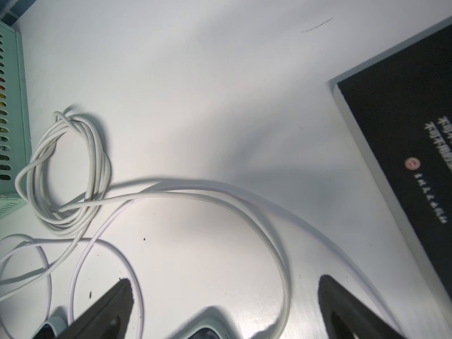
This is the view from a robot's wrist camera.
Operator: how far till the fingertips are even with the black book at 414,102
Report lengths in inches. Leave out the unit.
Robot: 2.3
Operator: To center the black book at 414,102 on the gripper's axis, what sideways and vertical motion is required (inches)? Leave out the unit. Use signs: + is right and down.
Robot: [+4.5, -2.9]
